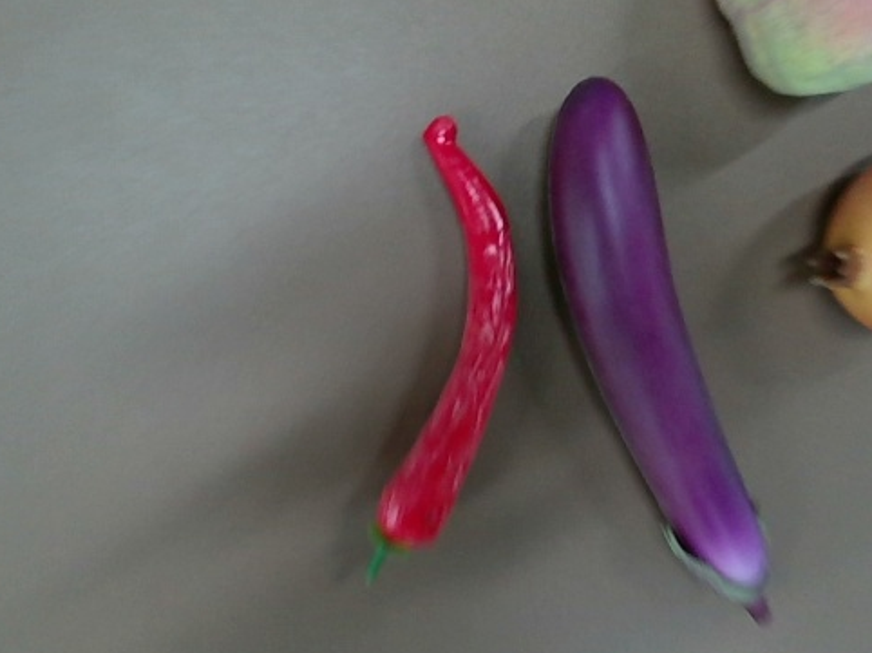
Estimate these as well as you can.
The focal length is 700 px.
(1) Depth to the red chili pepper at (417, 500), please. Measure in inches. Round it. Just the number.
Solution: 11
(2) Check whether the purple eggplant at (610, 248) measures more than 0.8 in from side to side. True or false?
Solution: true
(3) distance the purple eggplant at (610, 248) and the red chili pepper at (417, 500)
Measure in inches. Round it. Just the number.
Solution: 5
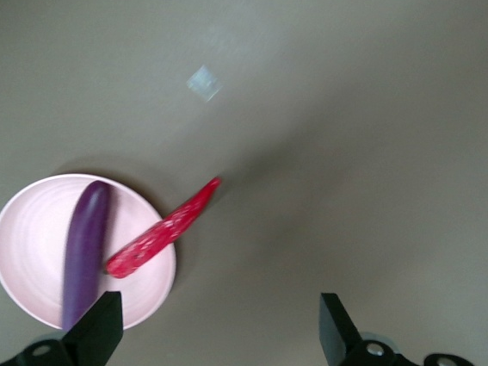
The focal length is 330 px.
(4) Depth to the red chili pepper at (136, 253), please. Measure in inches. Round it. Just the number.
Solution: 14
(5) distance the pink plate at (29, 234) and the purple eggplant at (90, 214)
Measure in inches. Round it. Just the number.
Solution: 4
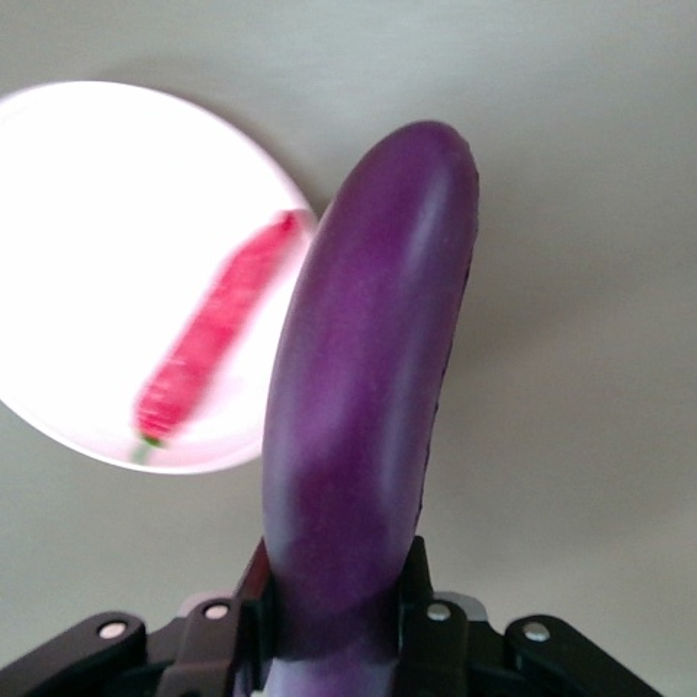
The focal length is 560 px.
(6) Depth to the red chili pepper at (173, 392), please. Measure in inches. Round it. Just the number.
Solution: 12
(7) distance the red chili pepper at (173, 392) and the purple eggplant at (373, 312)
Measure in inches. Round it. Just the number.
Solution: 9
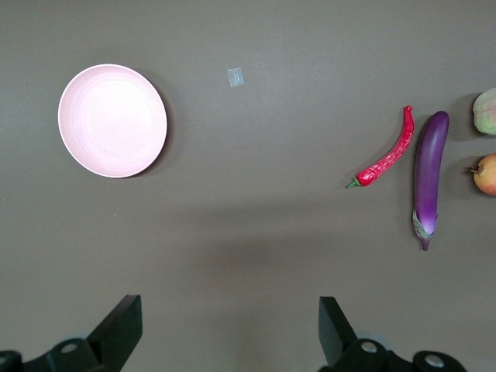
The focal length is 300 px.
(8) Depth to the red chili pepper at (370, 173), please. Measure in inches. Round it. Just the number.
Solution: 21
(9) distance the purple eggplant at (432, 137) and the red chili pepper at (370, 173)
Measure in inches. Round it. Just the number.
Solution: 5
